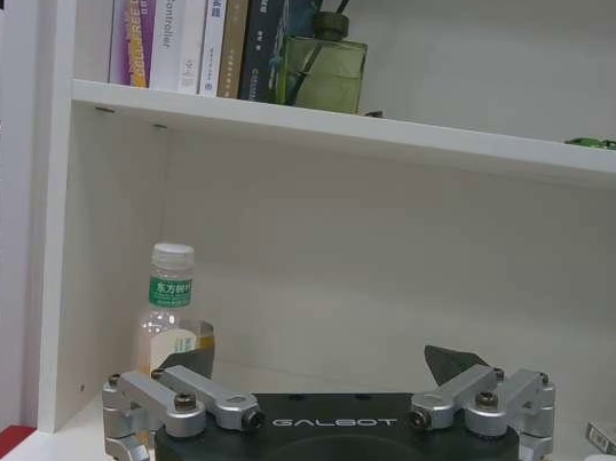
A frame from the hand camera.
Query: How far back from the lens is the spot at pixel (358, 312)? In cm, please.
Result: 64.5
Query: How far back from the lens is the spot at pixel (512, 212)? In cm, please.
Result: 61.5
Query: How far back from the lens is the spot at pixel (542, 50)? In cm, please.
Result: 58.9
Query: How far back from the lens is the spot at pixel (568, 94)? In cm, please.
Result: 59.3
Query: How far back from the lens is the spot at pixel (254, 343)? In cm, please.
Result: 66.1
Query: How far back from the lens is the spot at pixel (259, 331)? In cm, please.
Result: 65.8
